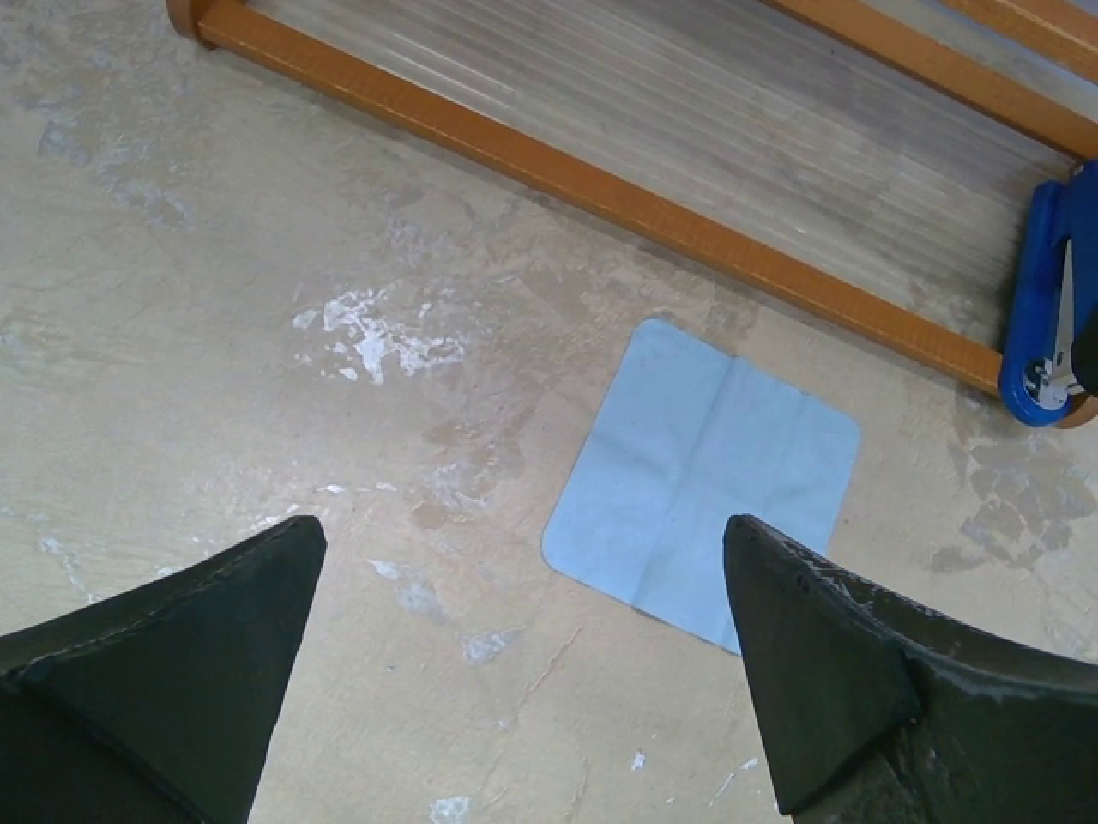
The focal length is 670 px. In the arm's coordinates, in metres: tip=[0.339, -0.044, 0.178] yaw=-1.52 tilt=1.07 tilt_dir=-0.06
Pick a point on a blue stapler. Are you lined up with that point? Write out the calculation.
Blue stapler: pixel (1050, 356)
Spot straight below the gripper: (468, 552)
Gap right in the image ≈ 0.295 m
Gap up in the image ≈ 0.098 m
Image right, in the arm's axes = (cos(yaw), sin(yaw)) = (cos(-1.52), sin(-1.52)) = (0.051, -0.999)
Image up, in the arm's axes = (-sin(yaw), cos(yaw)) = (0.999, 0.051)
Move = gap right · image right + gap up · image up = 0.295 · (0.051, -0.999) + 0.098 · (0.999, 0.051) = (0.113, -0.290) m
New position = tip + move = (0.339, -0.044) + (0.113, -0.290) = (0.452, -0.334) m
Distance to move = √(0.113² + (-0.290)²) = 0.311 m
Lined up (within 0.02 m)? 0.311 ≥ 0.02, so no
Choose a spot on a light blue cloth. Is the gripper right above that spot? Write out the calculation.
Light blue cloth: pixel (699, 442)
Spot straight below the gripper: (468, 552)
Gap right in the image ≈ 0.113 m
Gap up in the image ≈ 0.053 m
Image right, in the arm's axes = (cos(yaw), sin(yaw)) = (cos(-1.52), sin(-1.52)) = (0.051, -0.999)
Image up, in the arm's axes = (-sin(yaw), cos(yaw)) = (0.999, 0.051)
Move = gap right · image right + gap up · image up = 0.113 · (0.051, -0.999) + 0.053 · (0.999, 0.051) = (0.059, -0.110) m
New position = tip + move = (0.339, -0.044) + (0.059, -0.110) = (0.398, -0.154) m
Distance to move = √(0.059² + (-0.110)²) = 0.125 m
Lined up (within 0.02 m)? 0.125 ≥ 0.02, so no
